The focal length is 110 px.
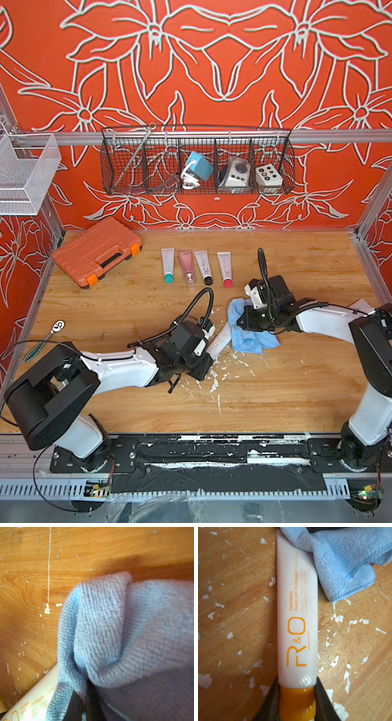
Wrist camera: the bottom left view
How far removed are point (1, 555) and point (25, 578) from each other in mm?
103

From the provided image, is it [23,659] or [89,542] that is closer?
[89,542]

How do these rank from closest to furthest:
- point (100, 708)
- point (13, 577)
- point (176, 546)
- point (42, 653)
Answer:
point (100, 708) → point (176, 546) → point (42, 653) → point (13, 577)

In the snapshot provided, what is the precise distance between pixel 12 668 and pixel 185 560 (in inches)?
11.87

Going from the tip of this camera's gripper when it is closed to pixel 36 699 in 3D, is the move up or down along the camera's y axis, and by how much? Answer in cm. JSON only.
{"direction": "down", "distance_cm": 4.1}

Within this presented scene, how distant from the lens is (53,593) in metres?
0.143

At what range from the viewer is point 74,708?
0.209ft

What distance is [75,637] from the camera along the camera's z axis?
0.085 m

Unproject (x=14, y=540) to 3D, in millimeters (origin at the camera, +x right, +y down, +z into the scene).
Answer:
(-145, -136, 170)

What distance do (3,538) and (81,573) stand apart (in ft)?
0.663

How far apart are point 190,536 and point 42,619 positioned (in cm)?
17.1

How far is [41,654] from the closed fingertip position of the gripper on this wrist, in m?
0.098

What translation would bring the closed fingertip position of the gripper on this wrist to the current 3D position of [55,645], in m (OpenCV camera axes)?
(-0.047, -0.021, 0.048)

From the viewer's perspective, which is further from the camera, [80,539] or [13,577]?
[13,577]

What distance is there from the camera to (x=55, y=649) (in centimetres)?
14.3

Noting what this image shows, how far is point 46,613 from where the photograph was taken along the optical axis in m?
0.149

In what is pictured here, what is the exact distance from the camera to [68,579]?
131 millimetres

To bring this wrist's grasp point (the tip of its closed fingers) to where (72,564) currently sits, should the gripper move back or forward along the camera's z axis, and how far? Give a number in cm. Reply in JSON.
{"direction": "forward", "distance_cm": 3.2}

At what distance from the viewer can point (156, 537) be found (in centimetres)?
9.2

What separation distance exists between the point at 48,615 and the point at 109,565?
10.1cm

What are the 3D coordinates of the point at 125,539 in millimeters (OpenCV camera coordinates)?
(25, -71, 100)

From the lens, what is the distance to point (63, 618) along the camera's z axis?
0.087 m

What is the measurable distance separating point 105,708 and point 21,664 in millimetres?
188

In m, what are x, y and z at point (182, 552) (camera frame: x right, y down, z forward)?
(0.061, -0.048, 0.085)

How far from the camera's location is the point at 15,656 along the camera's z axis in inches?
7.87

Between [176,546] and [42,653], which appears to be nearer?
[176,546]

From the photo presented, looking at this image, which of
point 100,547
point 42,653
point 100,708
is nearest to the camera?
point 100,708
